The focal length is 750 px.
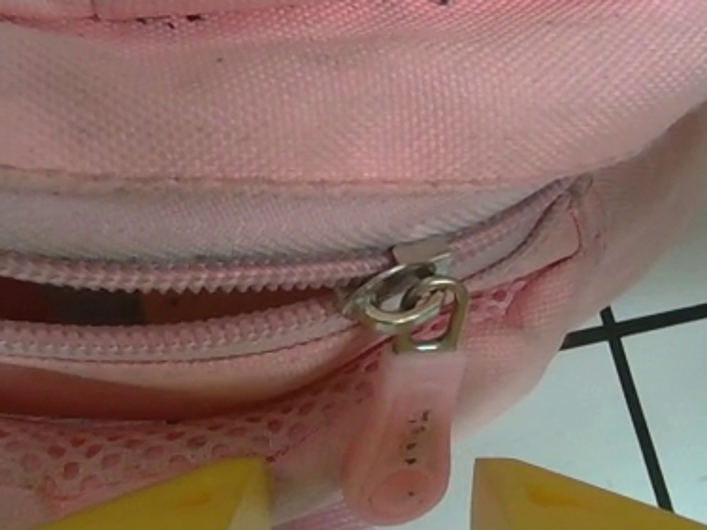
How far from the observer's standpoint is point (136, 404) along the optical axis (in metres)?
0.10

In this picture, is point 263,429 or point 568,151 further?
point 263,429

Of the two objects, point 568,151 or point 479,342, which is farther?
point 479,342

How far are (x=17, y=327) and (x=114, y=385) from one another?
14 mm

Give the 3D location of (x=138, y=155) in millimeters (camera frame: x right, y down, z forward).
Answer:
(-19, -10, 65)

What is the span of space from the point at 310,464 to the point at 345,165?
0.05 m

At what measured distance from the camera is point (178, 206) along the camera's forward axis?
2.71 inches

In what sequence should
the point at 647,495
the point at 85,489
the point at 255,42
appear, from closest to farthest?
the point at 255,42 → the point at 85,489 → the point at 647,495

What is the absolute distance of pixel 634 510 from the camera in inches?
3.02

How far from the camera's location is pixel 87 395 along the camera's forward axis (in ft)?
0.30

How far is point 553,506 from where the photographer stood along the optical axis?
0.08m

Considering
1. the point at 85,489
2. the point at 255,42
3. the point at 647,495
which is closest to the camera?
the point at 255,42

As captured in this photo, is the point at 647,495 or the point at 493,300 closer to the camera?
the point at 493,300

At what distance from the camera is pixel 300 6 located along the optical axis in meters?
0.07

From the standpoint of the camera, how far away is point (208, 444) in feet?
0.32

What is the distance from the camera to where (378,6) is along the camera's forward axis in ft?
0.23

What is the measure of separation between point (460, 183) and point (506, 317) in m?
0.04

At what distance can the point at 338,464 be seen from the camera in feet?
0.33

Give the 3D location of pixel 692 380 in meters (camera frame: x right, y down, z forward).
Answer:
(0.088, 0.030, 0.194)

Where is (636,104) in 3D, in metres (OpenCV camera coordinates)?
(0.030, -0.017, 0.078)

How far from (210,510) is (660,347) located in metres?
0.15
